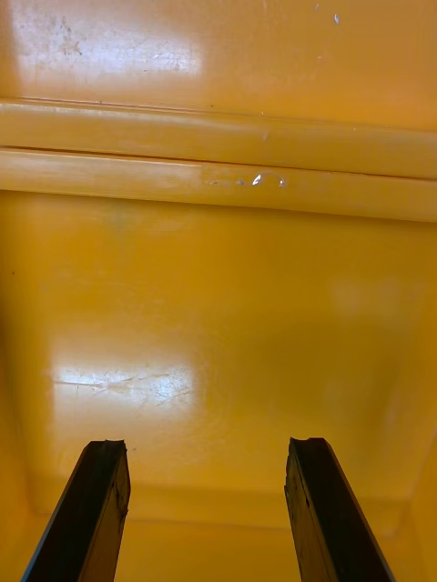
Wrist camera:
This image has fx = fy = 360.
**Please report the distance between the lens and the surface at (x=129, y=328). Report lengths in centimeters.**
approx. 22.5 cm

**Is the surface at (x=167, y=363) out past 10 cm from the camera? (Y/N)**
Y

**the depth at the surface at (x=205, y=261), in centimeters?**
approx. 20.8 cm

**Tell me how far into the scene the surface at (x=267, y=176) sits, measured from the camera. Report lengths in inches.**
approx. 5.1 in

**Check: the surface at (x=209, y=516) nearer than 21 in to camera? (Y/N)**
Y

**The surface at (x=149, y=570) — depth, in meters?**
approx. 0.264 m

